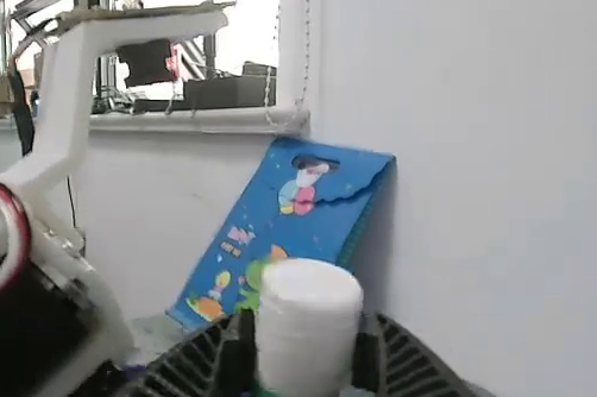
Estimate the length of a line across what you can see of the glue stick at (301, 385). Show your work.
True size ~ 1.7 cm
Endpoints: (257, 378), (338, 392)
Size in the image = sqrt((338 - 257)**2 + (392 - 378)**2) = 82 px
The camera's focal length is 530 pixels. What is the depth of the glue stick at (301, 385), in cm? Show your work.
Depth = focal length * true size / size in the image = 530 * 1.7 / 82 = 11.0 cm
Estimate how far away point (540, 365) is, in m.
0.466
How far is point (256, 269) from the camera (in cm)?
59.2
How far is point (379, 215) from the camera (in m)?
0.577
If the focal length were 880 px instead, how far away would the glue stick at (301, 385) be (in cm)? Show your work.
Depth = focal length * true size / size in the image = 880 * 1.7 / 82 = 18.2 cm
